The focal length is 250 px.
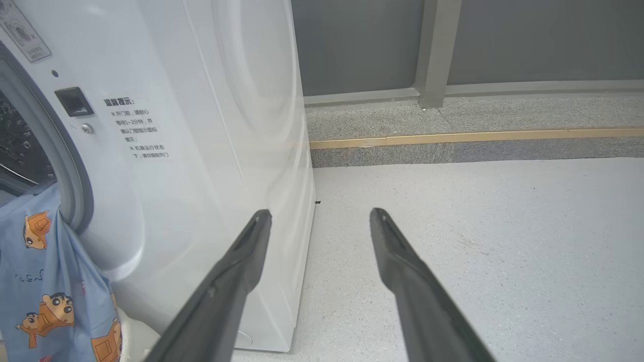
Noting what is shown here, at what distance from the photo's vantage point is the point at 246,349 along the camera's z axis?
1.440ft

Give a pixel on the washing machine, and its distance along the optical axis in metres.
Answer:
(201, 125), 0.188 metres

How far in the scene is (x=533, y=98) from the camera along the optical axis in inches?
39.12

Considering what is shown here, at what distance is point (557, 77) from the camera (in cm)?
98.1

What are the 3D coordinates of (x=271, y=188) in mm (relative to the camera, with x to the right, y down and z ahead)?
(-67, 12, 345)

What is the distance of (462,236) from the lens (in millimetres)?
627

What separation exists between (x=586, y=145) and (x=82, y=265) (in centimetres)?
131.6

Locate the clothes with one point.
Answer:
(34,271)

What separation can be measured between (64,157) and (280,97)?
0.893 ft

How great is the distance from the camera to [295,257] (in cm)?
47.2

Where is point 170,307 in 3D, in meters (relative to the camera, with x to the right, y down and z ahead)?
(-0.206, 0.176, 0.338)

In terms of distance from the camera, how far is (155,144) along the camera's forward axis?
0.592ft

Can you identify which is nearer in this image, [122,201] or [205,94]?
[205,94]

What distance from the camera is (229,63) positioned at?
0.744 feet

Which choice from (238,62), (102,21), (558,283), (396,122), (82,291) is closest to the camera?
(102,21)

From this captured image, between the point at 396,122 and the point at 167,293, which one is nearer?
the point at 167,293

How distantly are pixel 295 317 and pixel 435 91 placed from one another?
93.7 cm

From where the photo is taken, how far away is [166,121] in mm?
170

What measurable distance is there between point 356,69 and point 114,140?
3.254ft
